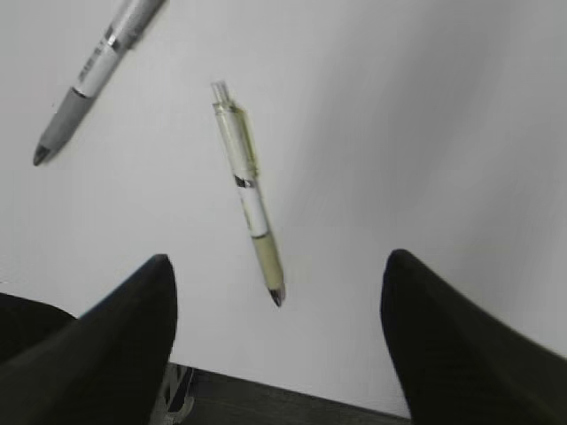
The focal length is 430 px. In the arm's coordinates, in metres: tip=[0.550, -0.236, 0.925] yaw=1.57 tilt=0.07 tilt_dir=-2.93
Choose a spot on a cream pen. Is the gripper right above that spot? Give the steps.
Cream pen: at (248, 190)
Where the gripper would land: (280, 153)
Gap right in the picture ~ -0.019 m
Gap up in the picture ~ -0.021 m
Picture right, in the arm's axes = (cos(yaw), sin(yaw)) = (cos(1.57), sin(1.57)) = (0.001, 1.000)
Picture up, in the arm's axes = (-sin(yaw), cos(yaw)) = (-1.000, 0.001)
Move = gap right * picture right + gap up * picture up = -0.019 * (0.001, 1.000) + (-0.021) * (-1.000, 0.001) = (0.021, -0.019) m
Goal = tip + move = (0.550, -0.236) + (0.021, -0.019) = (0.571, -0.255) m
Distance to move = sqrt(0.021**2 + (-0.019)**2) = 0.028 m
Lined up (within 0.02 m)? 0.028 >= 0.02, so no
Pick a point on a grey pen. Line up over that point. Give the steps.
Grey pen: at (93, 75)
Where the gripper would land: (280, 153)
Gap right in the picture ~ -0.099 m
Gap up in the picture ~ 0.045 m
Picture right, in the arm's axes = (cos(yaw), sin(yaw)) = (cos(1.57), sin(1.57)) = (0.001, 1.000)
Picture up, in the arm's axes = (-sin(yaw), cos(yaw)) = (-1.000, 0.001)
Move = gap right * picture right + gap up * picture up = -0.099 * (0.001, 1.000) + 0.045 * (-1.000, 0.001) = (-0.045, -0.099) m
Goal = tip + move = (0.550, -0.236) + (-0.045, -0.099) = (0.505, -0.335) m
Distance to move = sqrt((-0.045)**2 + (-0.099)**2) = 0.109 m
Lined up to begin with (within 0.02 m)? 0.109 >= 0.02, so no
